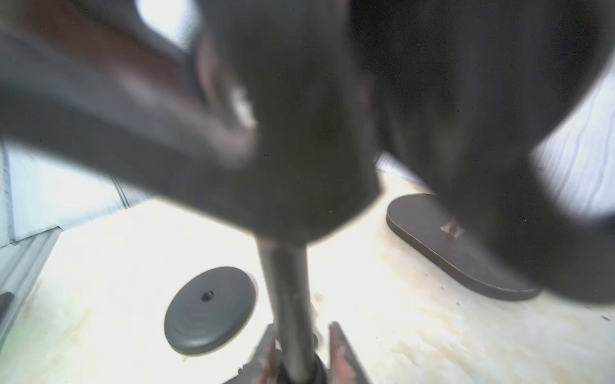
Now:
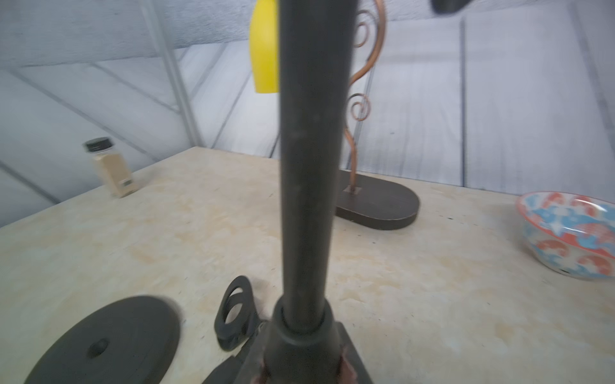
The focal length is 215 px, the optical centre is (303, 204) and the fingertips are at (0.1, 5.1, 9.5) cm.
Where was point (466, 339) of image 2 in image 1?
out of view
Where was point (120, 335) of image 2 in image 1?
[218, 293]
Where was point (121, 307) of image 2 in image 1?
[223, 272]
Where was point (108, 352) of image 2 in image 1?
[211, 302]
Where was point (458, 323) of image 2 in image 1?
out of view
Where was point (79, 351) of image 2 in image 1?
[197, 295]
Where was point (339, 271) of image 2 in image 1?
[402, 318]
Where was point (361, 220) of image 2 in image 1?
[449, 270]
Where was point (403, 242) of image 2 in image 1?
[502, 321]
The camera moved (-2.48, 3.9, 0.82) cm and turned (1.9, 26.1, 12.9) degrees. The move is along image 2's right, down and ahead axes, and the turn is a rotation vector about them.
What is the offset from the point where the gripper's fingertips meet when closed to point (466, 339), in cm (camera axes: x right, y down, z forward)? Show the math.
Same point in image 1: out of view, so can't triangulate
Depth ≈ 19.5 cm
Right of the camera ≈ 14.8 cm
Down from the camera ≈ 11.4 cm
Offset = (right, down, depth) − fingertips = (14.8, 11.4, 19.5) − (0.1, 5.1, 9.5) = (14.7, 6.3, 10.0) cm
Between the fingers? no
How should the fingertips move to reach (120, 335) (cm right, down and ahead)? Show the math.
Same point in image 1: (218, 293)
Lens distortion: small
Corrected for the turn = (218, 293) rotated by (-1.9, -26.1, -12.9) degrees = (102, 371)
Shift in y = 371 − 335 = 36 px
Pixels from centre = 371 − 204 = 167 px
Depth = (focal length × move down − pixels from centre × move ahead) / shift = (215 × 3.9 − 167 × 0.82) / 36 = (838.5 − 136.94) / 36 = 701.56 / 36 = 19.5 cm
Right of the camera ≈ -16.7 cm
Down from the camera ≈ 11.1 cm
Offset = (right, down, depth) − fingertips = (-16.7, 11.1, 19.5) − (0.1, 5.1, 9.5) = (-16.8, 6.0, 10.0) cm
Between the fingers? no
